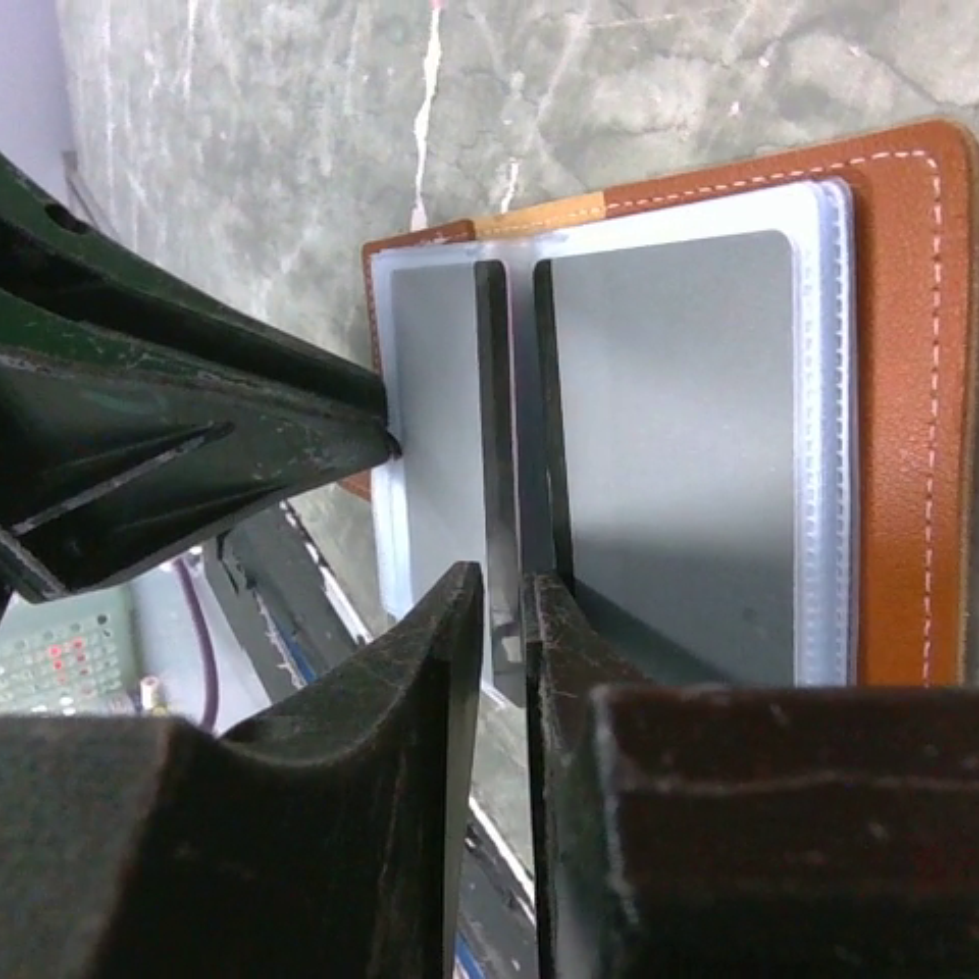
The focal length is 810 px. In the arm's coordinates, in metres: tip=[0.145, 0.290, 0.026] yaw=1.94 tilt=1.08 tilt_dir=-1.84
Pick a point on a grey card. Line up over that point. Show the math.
Grey card: at (674, 335)
Spot straight below the gripper: (539, 568)
Error right in the image ≈ 0.031 m
Error up in the image ≈ 0.048 m
Image right, in the arm's axes = (cos(yaw), sin(yaw)) = (cos(1.94), sin(1.94)) = (-0.361, 0.933)
Image up, in the arm's axes = (-sin(yaw), cos(yaw)) = (-0.933, -0.361)
Move = error right × image right + error up × image up = 0.031 × (-0.361, 0.933) + 0.048 × (-0.933, -0.361) = (-0.056, 0.012) m
New position = tip + move = (0.145, 0.290) + (-0.056, 0.012) = (0.089, 0.302) m
Length of the move = √((-0.056)² + 0.012²) = 0.057 m
Lined up before moving (within 0.02 m)? 0.057 ≥ 0.02, so no
